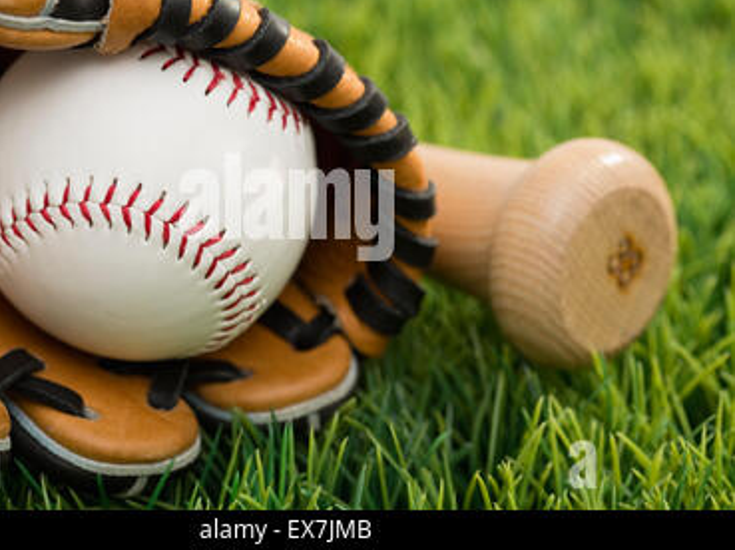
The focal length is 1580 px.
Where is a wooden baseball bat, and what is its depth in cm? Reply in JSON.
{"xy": [556, 244], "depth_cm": 36.3}
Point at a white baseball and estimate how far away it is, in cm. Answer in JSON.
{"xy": [128, 200], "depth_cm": 32.3}
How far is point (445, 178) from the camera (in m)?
0.40
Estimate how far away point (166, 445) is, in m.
0.34
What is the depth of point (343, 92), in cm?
33.8
